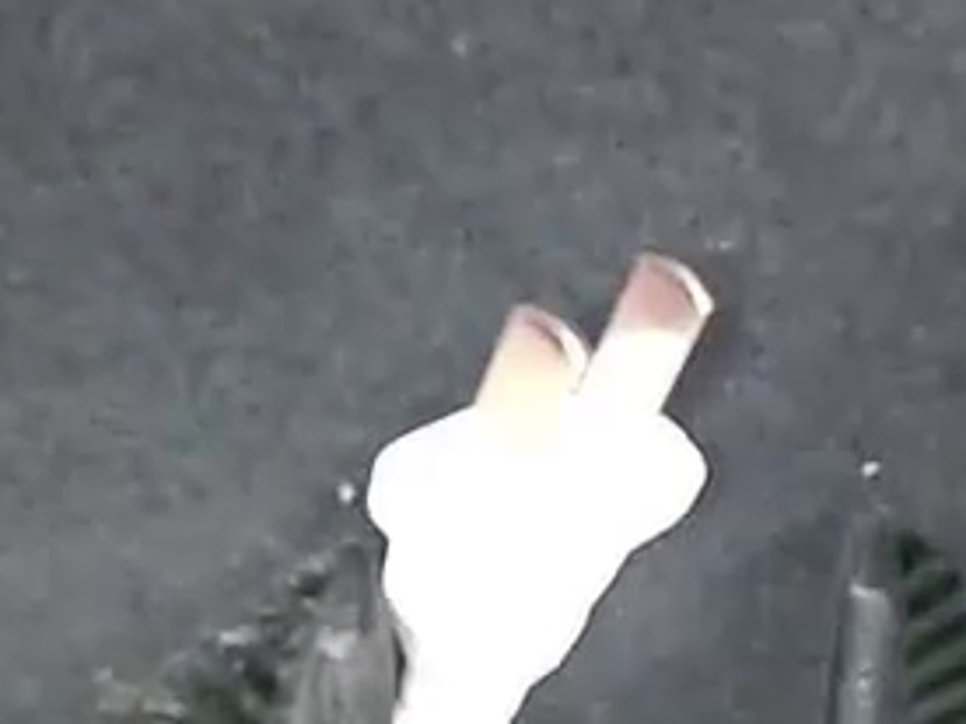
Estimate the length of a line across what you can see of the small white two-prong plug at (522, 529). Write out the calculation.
Physical size ≈ 2.0 cm
Edges: (398, 438), (604, 590)
Size in pixels = √((604 - 398)² + (590 - 438)²) = 256 px
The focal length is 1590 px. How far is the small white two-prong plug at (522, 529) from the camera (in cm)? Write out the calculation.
Distance = focal length · physical size / size in pixels = 1590 · 2.0 / 256 = 12.4 cm
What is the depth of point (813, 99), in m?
0.11
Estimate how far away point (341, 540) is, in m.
0.12
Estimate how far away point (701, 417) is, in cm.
12.0
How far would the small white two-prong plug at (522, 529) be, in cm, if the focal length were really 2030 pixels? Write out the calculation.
Distance = focal length · physical size / size in pixels = 2030 · 2.0 / 256 = 15.9 cm
